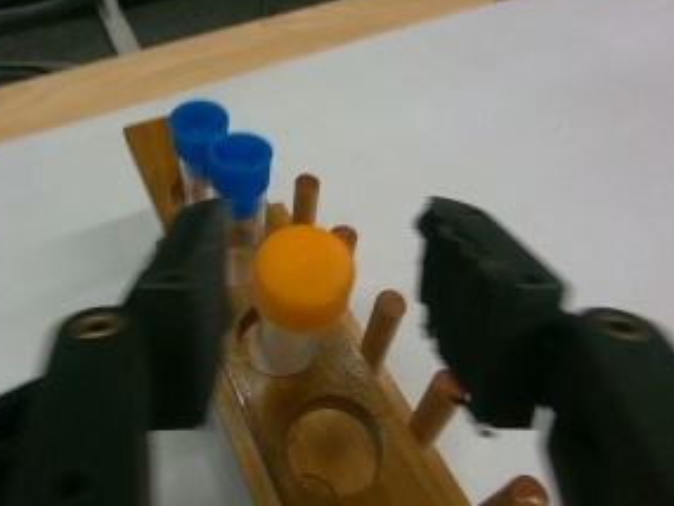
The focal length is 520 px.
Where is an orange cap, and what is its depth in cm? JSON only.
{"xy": [306, 273], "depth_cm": 10.6}
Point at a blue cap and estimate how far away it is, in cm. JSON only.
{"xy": [199, 121], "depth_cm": 14.7}
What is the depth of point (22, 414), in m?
0.07
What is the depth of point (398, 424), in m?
0.12
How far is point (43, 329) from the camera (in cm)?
23.6
